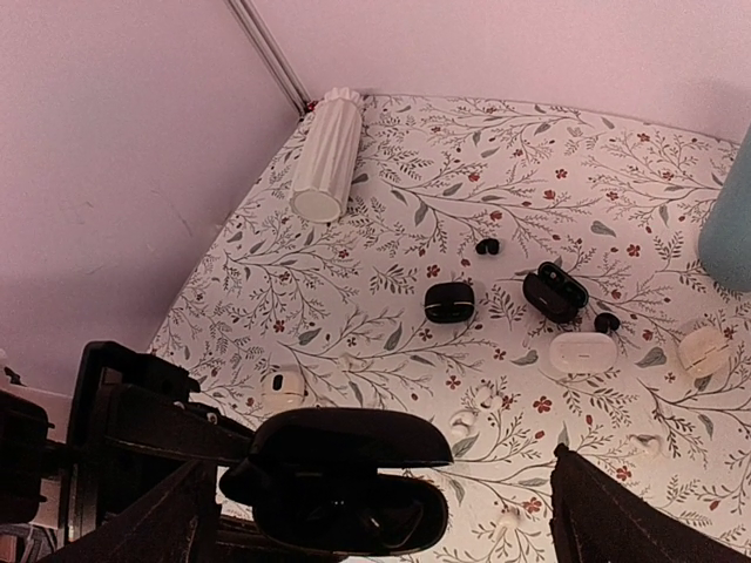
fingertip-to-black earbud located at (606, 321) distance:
34 centimetres
